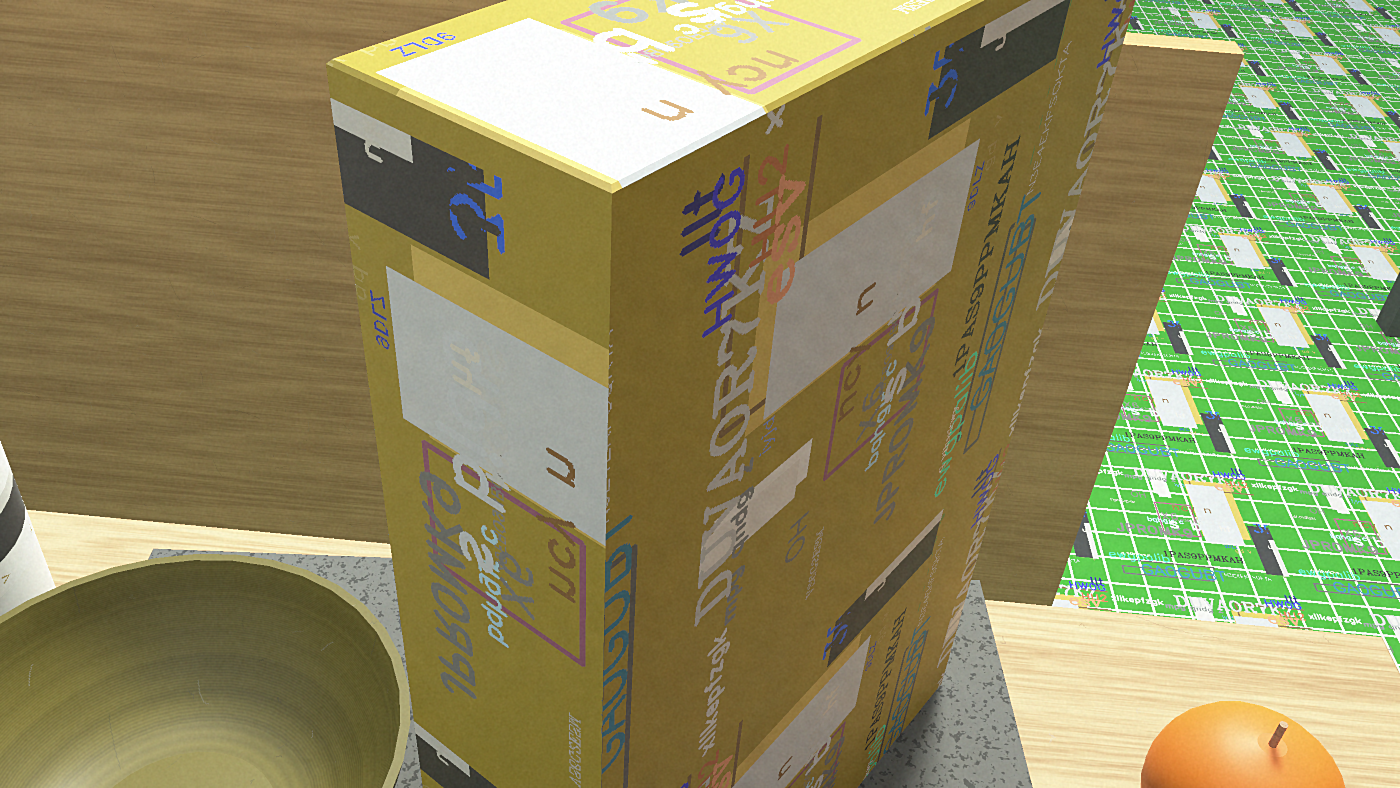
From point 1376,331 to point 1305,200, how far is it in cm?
50.3

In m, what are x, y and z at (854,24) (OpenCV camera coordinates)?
(0.027, -0.065, 0.212)

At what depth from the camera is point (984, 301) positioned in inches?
12.00

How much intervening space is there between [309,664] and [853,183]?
291mm

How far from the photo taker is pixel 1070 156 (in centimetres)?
31.1

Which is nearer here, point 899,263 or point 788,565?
point 899,263

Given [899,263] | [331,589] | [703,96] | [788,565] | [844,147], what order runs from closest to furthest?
[703,96], [844,147], [899,263], [788,565], [331,589]

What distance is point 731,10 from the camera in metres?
0.21

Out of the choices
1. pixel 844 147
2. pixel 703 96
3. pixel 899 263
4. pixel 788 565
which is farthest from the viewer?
pixel 788 565

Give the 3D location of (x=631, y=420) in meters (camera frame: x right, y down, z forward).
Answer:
(-0.011, 0.004, 0.189)

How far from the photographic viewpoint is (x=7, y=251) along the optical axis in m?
0.86

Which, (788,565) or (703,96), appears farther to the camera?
(788,565)

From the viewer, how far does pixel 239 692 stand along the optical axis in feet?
1.39

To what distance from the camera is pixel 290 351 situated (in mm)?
899

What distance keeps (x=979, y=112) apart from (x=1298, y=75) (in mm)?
3372

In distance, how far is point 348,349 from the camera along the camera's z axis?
0.89 metres

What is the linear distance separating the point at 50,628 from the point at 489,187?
12.28 inches

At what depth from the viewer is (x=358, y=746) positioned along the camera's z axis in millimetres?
398

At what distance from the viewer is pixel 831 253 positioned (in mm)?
222

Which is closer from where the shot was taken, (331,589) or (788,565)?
(788,565)

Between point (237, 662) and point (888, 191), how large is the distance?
30.7cm

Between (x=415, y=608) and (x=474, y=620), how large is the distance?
0.02 m

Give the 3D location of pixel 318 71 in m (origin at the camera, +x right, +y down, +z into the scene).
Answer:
(-0.240, -0.203, 0.762)
